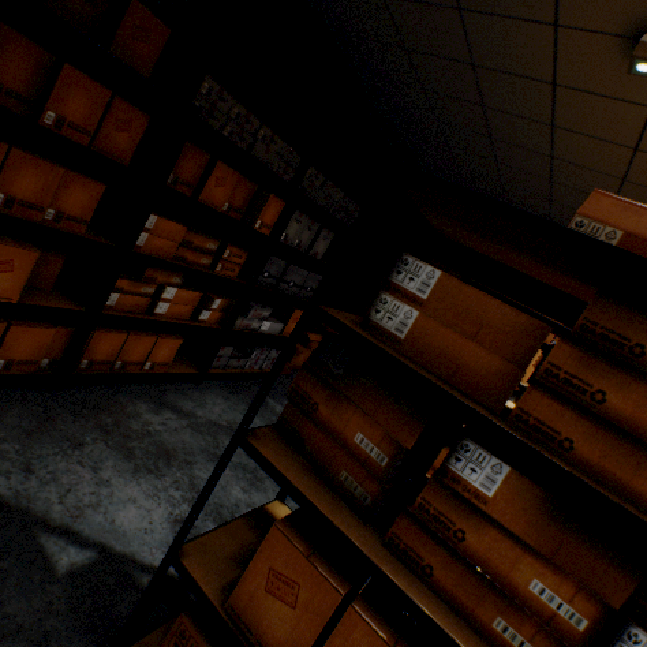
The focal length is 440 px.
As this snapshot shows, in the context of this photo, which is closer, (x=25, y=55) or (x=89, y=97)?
(x=25, y=55)

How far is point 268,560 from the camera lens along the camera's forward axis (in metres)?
1.18

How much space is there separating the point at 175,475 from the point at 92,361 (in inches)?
35.3

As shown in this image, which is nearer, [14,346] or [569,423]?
[569,423]

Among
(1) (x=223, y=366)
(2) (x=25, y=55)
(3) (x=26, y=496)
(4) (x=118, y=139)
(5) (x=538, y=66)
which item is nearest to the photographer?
(2) (x=25, y=55)

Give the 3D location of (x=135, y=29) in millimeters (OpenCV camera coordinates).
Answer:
(-885, -1386, 1908)

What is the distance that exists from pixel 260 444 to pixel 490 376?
627 millimetres

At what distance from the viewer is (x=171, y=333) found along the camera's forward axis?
317cm

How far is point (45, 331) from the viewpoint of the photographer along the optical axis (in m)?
2.28

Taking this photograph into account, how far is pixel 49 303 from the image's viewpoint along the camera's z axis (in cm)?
223

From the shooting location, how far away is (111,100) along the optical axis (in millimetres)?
1943

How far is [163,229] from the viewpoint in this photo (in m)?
2.59

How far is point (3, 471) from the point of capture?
184cm

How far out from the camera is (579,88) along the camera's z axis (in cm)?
244

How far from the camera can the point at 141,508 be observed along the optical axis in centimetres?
210

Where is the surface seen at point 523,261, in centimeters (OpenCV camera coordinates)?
(58, -19, 131)

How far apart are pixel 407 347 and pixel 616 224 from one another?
2.00 feet

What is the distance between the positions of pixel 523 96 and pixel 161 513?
3.21 m

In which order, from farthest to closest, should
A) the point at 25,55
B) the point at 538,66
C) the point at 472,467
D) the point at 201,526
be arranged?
the point at 538,66
the point at 201,526
the point at 25,55
the point at 472,467

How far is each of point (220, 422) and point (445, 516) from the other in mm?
2461

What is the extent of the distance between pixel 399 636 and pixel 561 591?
372 millimetres

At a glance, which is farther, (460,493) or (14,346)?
(14,346)

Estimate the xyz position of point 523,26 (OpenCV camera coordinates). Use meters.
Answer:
(1.00, -1.50, 2.18)
